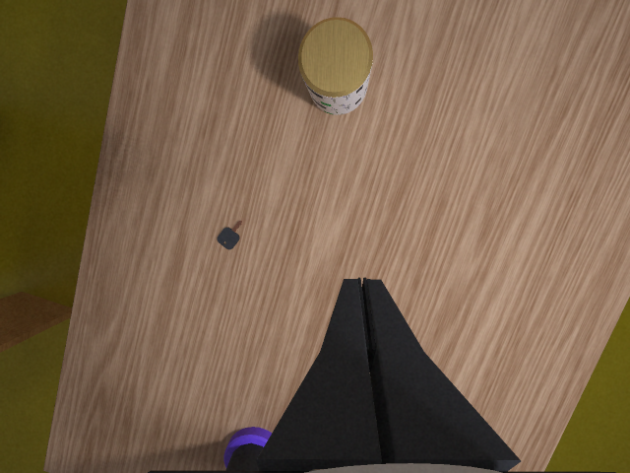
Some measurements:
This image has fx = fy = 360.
**Question:** Let me know the depth of the can at pixel 336,64. Use cm.
**Answer:** 34.7

**Question:** whats closer to the camera point 491,317 or point 62,151
**Answer:** point 491,317

**Question:** Say how far point 303,211 is from the key at pixel 229,236. Use cm.
**Answer:** 11.0

**Question:** depth of the key at pixel 229,236
Use cm.
**Answer:** 49.7

